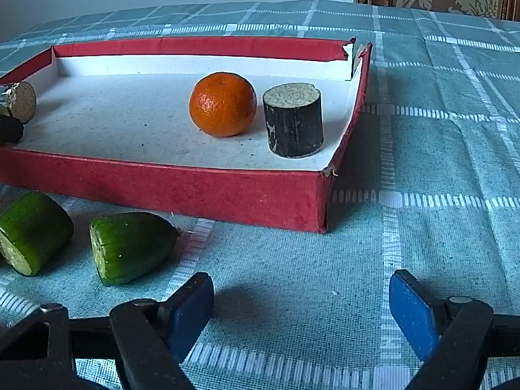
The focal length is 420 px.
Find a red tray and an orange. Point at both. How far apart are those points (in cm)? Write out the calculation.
Red tray: pixel (113, 134), depth ≈ 27.5 cm
Orange: pixel (224, 98), depth ≈ 25.1 cm
Offset across the image ≈ 8.9 cm
Depth offset = 27.5 - 25.1 = 2.4 cm
Straight-line distance = √(offset across the image² + depth offset²) = √(8.9² + 2.4²) = 9.2 cm
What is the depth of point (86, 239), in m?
0.191
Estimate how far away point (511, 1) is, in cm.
83.8
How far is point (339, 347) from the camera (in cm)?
14.6
